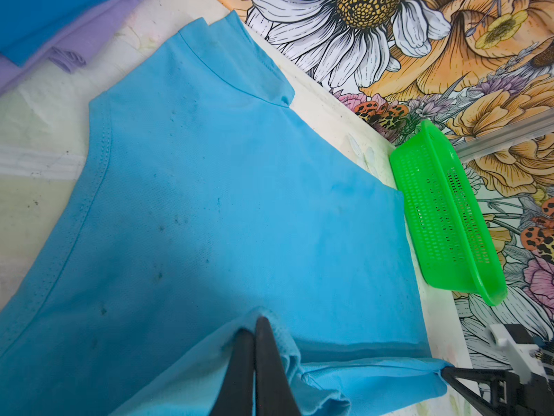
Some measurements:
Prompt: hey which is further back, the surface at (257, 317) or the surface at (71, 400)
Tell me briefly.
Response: Farther: the surface at (71, 400)

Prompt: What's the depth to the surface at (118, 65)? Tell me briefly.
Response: Looks like 0.197 m.

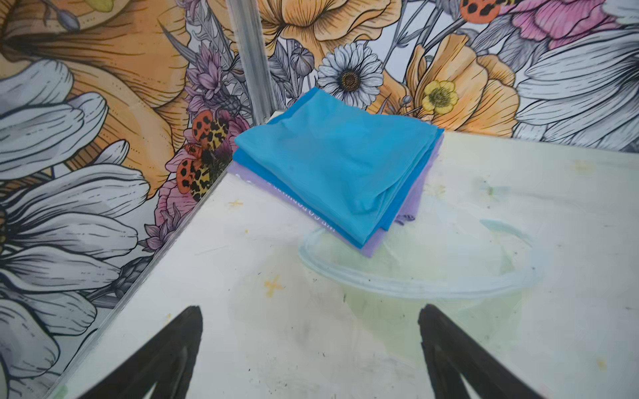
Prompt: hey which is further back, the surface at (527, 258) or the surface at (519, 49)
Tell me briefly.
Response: Farther: the surface at (519, 49)

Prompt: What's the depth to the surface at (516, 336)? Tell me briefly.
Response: Looks like 0.205 m.

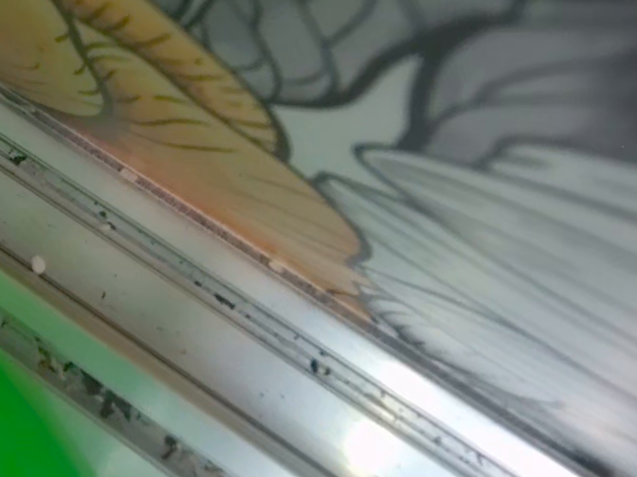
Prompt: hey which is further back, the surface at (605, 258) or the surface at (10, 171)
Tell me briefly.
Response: Farther: the surface at (10, 171)

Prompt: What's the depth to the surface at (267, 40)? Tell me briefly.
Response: Looks like 0.066 m.

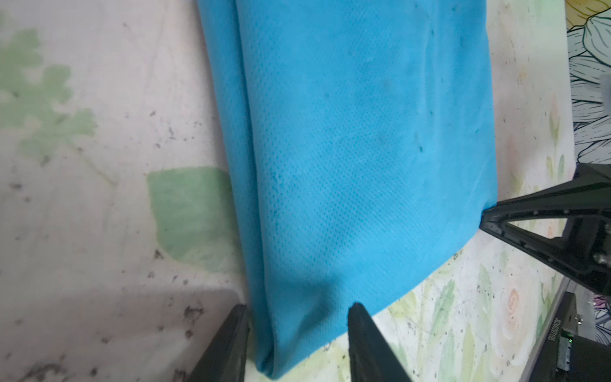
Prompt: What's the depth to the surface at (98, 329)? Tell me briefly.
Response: Looks like 0.076 m.

